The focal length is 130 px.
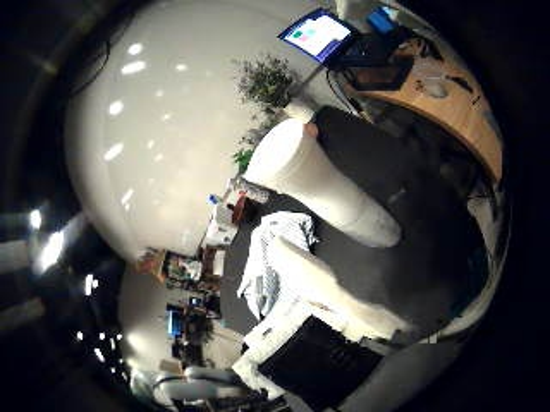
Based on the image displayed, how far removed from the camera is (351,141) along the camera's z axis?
340 mm

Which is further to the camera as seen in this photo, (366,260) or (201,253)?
(201,253)

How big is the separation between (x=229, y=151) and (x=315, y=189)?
0.85 meters

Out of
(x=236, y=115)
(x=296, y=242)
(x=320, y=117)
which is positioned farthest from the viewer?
(x=236, y=115)

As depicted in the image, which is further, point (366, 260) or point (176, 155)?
point (176, 155)

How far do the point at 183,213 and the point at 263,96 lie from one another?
1309 mm

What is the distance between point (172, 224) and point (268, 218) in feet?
4.68

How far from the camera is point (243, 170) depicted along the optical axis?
2.007 ft

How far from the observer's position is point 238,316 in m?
0.48

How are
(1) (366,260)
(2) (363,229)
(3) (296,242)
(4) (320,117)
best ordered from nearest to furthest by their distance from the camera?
(2) (363,229)
(1) (366,260)
(3) (296,242)
(4) (320,117)

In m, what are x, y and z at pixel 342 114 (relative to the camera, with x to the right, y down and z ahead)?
(0.276, -0.355, 0.409)

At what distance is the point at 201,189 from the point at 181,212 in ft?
1.47

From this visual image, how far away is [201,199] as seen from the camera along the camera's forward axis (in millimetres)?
1083

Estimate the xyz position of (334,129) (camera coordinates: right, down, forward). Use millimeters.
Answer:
(234, -284, 427)

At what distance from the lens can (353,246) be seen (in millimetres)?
243

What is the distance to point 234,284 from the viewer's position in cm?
63.6

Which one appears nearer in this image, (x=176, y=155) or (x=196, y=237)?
(x=176, y=155)

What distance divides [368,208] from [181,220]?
163.1 cm

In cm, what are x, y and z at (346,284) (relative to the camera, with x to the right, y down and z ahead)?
(15.1, 16.8, 21.9)

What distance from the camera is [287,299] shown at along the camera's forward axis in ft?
0.97

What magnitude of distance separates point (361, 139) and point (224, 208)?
38.66 inches

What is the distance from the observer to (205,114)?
0.62 metres

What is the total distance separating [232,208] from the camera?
0.84 meters
